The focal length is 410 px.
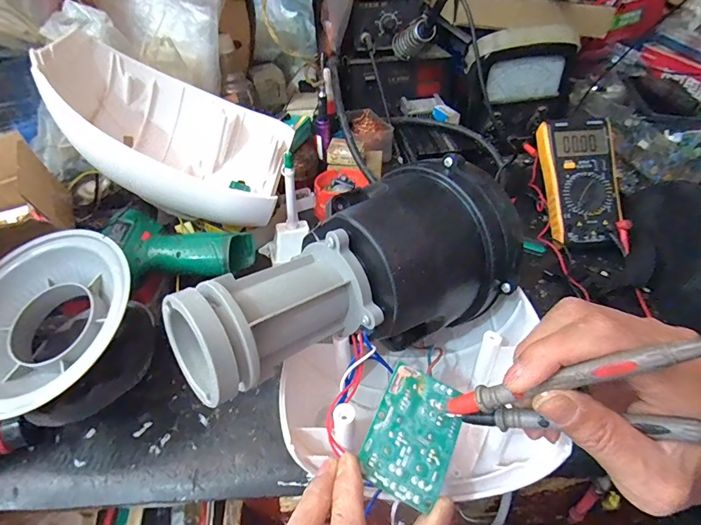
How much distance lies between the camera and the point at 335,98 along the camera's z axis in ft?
1.999

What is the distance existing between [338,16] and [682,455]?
711 mm

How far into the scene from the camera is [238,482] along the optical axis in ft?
1.051

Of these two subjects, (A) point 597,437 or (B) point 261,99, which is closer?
(A) point 597,437

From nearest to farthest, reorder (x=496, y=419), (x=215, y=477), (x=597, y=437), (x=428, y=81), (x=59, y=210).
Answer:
(x=597, y=437) < (x=496, y=419) < (x=215, y=477) < (x=59, y=210) < (x=428, y=81)

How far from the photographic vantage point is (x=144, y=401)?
14.41 inches

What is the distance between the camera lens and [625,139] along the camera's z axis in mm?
579

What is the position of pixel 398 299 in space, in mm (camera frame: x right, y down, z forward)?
(31, 24, 262)

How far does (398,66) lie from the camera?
730 mm

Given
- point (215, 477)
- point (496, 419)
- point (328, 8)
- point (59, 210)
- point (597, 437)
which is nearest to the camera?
point (597, 437)

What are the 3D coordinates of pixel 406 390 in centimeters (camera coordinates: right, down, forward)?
(3.4, 7.8, 24.9)

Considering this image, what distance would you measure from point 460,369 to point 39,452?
14.31 inches

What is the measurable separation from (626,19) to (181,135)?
0.756 metres

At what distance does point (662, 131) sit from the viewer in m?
0.528

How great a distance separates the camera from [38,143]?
489 mm

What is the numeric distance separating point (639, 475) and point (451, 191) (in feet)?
0.648

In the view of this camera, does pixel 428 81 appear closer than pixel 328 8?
No

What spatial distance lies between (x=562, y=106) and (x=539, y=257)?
35.3 cm

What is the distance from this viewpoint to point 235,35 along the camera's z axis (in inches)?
26.46

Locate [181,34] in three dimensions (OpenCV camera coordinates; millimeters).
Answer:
(-236, -319, 571)

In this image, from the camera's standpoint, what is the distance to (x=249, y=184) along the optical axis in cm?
54.6

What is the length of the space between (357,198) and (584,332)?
0.616 feet
